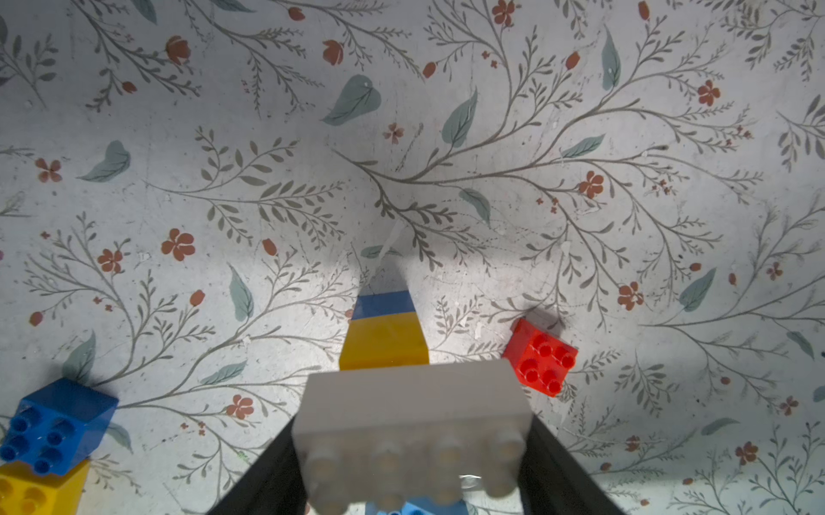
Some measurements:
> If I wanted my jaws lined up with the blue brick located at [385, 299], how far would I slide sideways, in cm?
1.5cm left
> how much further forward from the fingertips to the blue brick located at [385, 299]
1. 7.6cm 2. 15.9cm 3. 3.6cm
1.
